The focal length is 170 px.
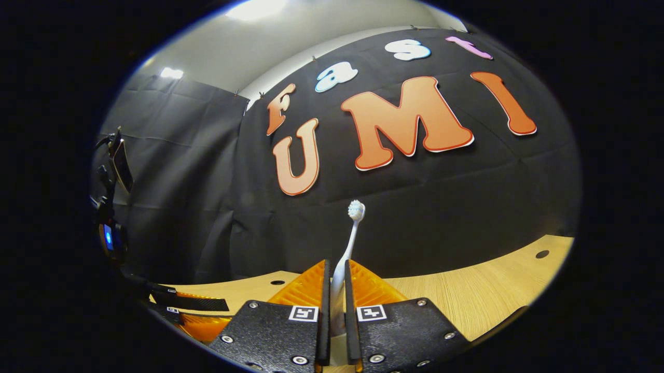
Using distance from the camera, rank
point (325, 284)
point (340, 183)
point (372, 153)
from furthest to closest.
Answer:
point (340, 183), point (372, 153), point (325, 284)

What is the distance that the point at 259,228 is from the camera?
79.1 centimetres

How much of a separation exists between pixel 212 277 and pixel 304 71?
1566 millimetres

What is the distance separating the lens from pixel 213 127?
0.85 m

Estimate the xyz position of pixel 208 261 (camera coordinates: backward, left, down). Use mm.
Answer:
(-684, 741, 472)

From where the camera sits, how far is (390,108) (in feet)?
1.49

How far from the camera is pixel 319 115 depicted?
640mm

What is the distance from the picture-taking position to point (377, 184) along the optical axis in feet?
1.56

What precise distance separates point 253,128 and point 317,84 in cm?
56.2

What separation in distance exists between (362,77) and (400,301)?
0.77m

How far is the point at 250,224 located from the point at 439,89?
3.559 feet

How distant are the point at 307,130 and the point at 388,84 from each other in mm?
403

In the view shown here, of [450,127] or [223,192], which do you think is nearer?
[450,127]

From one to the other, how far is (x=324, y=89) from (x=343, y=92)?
135 millimetres

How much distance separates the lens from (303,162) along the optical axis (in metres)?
0.67

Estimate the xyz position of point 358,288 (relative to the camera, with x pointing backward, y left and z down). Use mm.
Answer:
(-95, -16, 75)

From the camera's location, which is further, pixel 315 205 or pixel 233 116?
pixel 233 116

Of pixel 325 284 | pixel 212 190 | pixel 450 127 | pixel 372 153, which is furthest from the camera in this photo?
pixel 212 190

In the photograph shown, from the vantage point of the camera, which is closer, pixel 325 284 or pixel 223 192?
pixel 325 284

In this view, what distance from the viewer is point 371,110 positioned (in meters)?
0.49

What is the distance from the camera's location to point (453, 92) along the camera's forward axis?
0.32 metres

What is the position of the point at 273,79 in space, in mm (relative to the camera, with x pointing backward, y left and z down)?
(-1194, 601, -1252)

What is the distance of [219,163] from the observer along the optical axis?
0.88 metres
